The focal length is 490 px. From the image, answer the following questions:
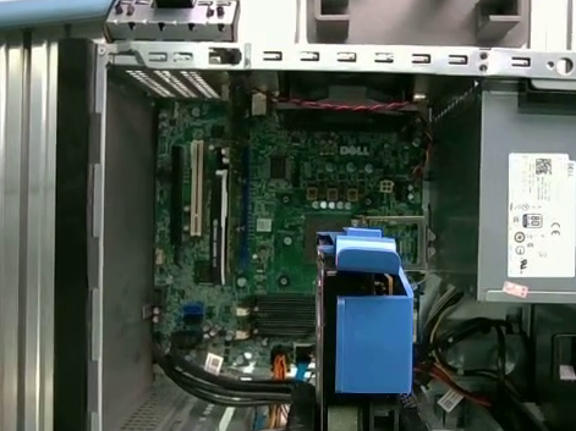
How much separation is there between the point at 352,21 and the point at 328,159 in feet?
0.434

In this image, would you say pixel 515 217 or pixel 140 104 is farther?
pixel 140 104

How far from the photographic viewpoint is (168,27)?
0.332 m

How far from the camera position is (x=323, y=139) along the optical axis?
1.435 ft

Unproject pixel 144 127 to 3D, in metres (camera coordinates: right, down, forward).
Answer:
(-0.123, -0.076, 0.426)

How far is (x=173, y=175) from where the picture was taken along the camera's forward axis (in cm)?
44.5

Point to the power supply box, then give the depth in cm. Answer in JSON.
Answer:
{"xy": [502, 123], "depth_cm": 29.2}

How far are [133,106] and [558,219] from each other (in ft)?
1.067

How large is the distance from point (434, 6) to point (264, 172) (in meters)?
0.223

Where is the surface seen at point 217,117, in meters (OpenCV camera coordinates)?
(-0.064, -0.089, 0.446)

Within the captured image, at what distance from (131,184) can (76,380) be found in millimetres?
160

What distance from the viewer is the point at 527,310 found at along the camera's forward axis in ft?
1.432

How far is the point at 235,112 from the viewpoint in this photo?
388 millimetres

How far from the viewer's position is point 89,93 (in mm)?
299

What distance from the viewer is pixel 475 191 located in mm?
302

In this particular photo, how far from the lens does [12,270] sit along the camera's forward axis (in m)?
0.483

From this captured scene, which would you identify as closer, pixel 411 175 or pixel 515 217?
pixel 515 217
